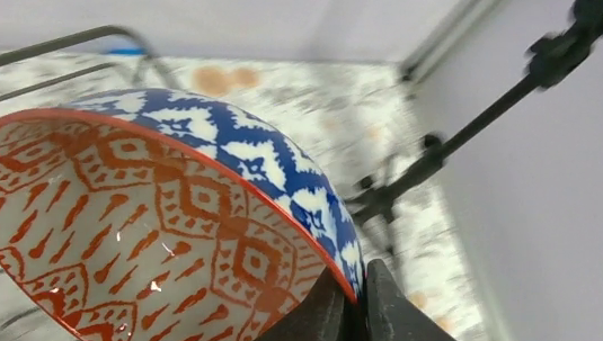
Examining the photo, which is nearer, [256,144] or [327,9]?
[256,144]

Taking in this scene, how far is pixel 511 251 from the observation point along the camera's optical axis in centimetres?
57.4

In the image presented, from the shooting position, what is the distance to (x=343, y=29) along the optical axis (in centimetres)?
58.9

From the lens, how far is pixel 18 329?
37.8 centimetres

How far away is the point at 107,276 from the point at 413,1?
0.506 metres

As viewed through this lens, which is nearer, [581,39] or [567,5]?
[581,39]

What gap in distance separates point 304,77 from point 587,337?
1.447 feet

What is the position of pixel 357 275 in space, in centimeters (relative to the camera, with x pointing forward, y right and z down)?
(11.9, 1.4, 2.6)

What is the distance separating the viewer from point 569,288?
0.507m

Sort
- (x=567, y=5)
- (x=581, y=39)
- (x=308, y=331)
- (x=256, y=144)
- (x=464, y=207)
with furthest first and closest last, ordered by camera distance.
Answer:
(x=464, y=207) → (x=567, y=5) → (x=581, y=39) → (x=256, y=144) → (x=308, y=331)

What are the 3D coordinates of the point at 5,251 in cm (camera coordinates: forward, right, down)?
(15.6, -8.9, 2.5)

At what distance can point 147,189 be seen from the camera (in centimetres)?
16.7

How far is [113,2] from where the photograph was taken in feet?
1.536

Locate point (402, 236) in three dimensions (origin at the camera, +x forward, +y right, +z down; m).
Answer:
(0.543, 0.116, 0.076)

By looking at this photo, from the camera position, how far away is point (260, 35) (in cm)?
56.0

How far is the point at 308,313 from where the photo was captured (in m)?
0.097

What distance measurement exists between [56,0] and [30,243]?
35.5 centimetres

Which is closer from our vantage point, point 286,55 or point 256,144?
point 256,144

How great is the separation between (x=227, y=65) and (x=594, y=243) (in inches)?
17.42

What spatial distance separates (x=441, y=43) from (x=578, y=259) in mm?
326

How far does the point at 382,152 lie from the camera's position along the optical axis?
1.937 feet

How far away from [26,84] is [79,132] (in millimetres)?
375

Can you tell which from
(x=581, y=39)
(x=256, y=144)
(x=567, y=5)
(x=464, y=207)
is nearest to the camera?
(x=256, y=144)
